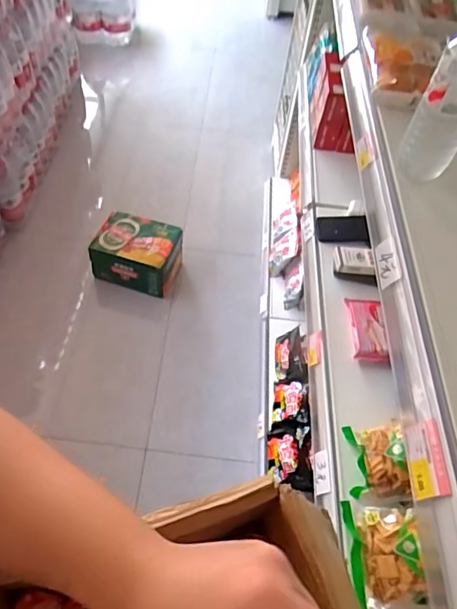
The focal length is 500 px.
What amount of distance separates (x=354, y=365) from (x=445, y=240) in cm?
37.0

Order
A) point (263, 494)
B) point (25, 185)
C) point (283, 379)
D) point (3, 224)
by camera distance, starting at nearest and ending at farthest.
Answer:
1. point (263, 494)
2. point (283, 379)
3. point (3, 224)
4. point (25, 185)

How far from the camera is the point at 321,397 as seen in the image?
3.187 feet

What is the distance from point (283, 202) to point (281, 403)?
0.844 meters

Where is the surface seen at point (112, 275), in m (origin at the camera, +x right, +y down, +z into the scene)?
(-0.405, -0.105, 1.726)

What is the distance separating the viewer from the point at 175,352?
1871 millimetres

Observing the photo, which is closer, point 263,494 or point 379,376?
point 263,494

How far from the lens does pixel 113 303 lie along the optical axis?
78.49 inches

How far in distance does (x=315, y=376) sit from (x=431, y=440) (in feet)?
1.657

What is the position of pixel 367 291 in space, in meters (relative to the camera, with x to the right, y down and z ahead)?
(0.282, -0.030, 1.049)

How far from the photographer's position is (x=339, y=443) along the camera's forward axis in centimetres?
90.5

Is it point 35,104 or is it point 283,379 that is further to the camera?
point 35,104

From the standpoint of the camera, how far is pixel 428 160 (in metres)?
0.669

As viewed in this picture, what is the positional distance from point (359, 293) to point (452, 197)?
16.06 inches

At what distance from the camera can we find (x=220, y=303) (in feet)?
6.248

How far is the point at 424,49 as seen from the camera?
0.840m

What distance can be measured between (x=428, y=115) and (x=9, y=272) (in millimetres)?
1581

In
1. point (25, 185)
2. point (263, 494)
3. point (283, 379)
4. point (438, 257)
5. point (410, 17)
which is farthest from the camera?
point (25, 185)

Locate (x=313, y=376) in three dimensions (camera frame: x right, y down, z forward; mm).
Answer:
(163, 137, 1006)

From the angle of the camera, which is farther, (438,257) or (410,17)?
(410,17)

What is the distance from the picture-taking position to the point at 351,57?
2.957ft

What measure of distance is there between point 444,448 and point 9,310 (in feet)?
5.416

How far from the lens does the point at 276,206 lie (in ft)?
6.291
